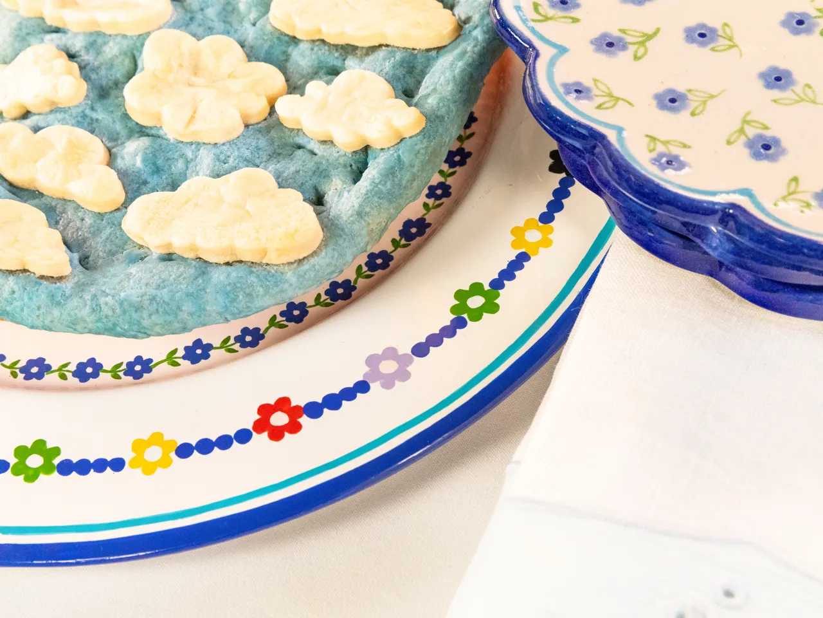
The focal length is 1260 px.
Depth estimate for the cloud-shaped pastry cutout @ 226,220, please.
31.4 cm
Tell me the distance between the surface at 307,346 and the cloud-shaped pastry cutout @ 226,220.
3.9 cm
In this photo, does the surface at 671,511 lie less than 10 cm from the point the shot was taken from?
no
